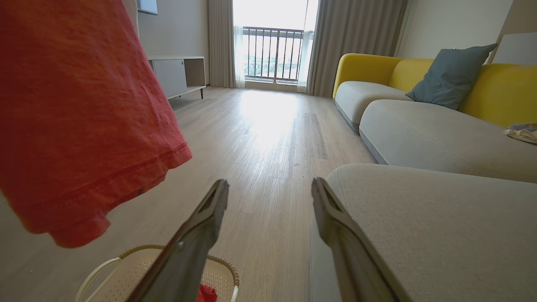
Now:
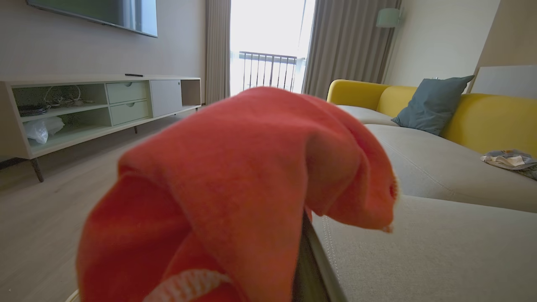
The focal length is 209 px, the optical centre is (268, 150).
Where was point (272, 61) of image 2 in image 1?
[278, 36]
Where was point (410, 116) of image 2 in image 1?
[426, 90]
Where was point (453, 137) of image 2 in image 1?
[472, 111]
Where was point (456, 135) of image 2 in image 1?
[475, 109]
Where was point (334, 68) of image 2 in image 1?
[343, 42]
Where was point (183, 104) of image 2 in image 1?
[188, 85]
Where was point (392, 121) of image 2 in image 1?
[407, 95]
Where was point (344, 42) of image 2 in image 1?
[355, 13]
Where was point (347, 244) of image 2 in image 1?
[369, 221]
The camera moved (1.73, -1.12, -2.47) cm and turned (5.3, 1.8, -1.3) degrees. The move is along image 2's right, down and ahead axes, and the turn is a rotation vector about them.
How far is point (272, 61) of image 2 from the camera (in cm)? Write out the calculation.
Same point in image 1: (278, 36)
Lens distortion: small
Corrected for the turn = (278, 36) rotated by (-5.3, -1.8, 1.3) degrees = (273, 60)
Shift in x = 273 - 272 = 1 px, too small to triangulate
Depth by eye ≈ 341.5 cm
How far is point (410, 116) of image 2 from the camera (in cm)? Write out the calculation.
Same point in image 1: (426, 90)
Lens distortion: small
Corrected for the turn = (426, 90) rotated by (-5.3, -1.8, 1.3) degrees = (414, 115)
Shift in x = 414 - 410 = 4 px, too small to triangulate
Depth by eye ≈ 148.4 cm
